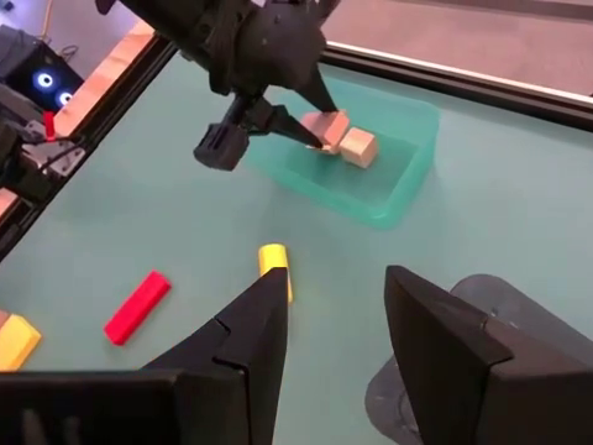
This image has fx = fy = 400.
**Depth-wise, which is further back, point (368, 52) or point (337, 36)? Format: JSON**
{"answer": "point (337, 36)"}

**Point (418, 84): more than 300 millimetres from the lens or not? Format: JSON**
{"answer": true}

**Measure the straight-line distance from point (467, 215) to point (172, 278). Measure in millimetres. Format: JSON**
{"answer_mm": 345}

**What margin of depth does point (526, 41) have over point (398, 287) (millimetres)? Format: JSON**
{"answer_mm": 1388}

